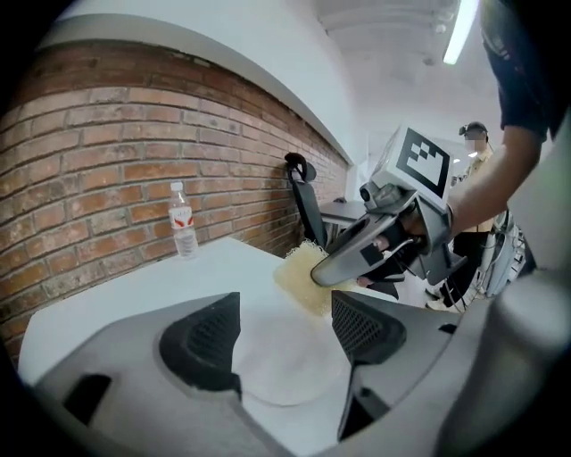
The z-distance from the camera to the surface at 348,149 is 61.6 inches.
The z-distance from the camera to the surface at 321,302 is 5.6 inches.
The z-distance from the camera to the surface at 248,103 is 18.2 inches.
